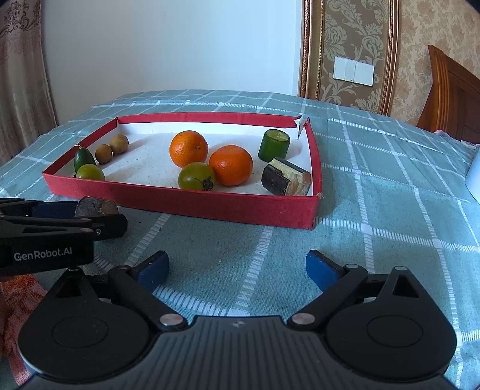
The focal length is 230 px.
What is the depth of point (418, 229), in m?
0.176
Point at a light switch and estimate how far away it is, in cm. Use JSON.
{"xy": [351, 72], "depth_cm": 66.9}
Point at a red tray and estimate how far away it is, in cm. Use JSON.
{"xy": [209, 207], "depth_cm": 18.0}
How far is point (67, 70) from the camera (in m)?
0.726
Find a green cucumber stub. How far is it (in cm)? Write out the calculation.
Location: (273, 145)
Edge pixels: (261, 142), (287, 150)
Apparent size = √((287 − 261)² + (150 − 142)²) = 27 px
True size ≈ 3.2 cm
Depth = focal length × true size ÷ apparent size = 230 × 3.2 ÷ 27 = 27.3 cm
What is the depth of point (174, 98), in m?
0.562
